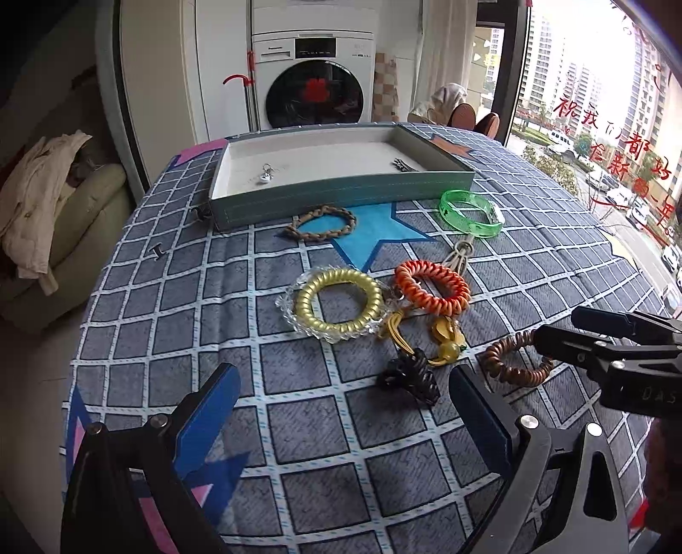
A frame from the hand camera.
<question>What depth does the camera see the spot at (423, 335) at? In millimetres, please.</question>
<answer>About 160mm.</answer>
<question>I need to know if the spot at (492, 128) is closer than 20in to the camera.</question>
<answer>Nope.</answer>
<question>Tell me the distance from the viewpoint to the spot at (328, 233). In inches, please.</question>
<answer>About 8.5in.</answer>
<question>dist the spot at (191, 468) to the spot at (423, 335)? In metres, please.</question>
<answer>About 0.144m.</answer>
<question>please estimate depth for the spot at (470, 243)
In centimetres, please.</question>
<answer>About 21.4cm.</answer>
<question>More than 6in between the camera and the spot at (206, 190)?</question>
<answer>Yep.</answer>
